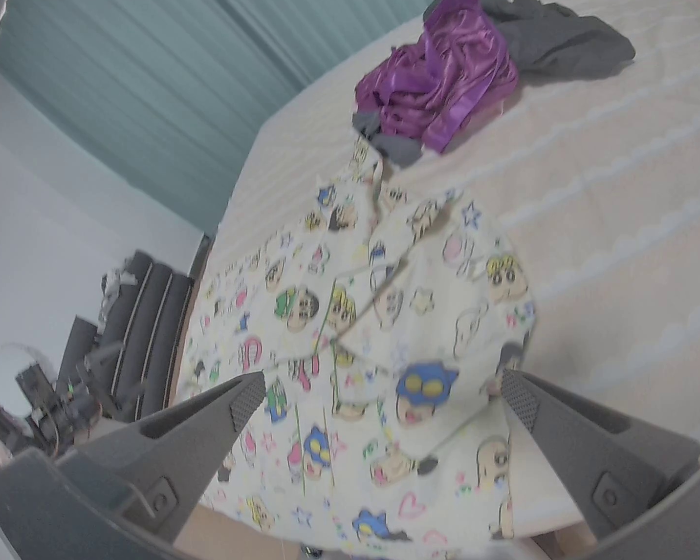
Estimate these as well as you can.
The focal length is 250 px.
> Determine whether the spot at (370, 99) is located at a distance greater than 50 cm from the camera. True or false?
False.
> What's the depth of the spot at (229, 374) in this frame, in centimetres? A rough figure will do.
Around 36 cm.
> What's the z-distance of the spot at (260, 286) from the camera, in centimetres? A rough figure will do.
I'd say 42 cm.
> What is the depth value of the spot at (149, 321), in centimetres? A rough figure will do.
It's about 159 cm away.
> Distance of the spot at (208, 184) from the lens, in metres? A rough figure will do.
Close to 1.83 m.
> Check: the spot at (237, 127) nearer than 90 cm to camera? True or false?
False.
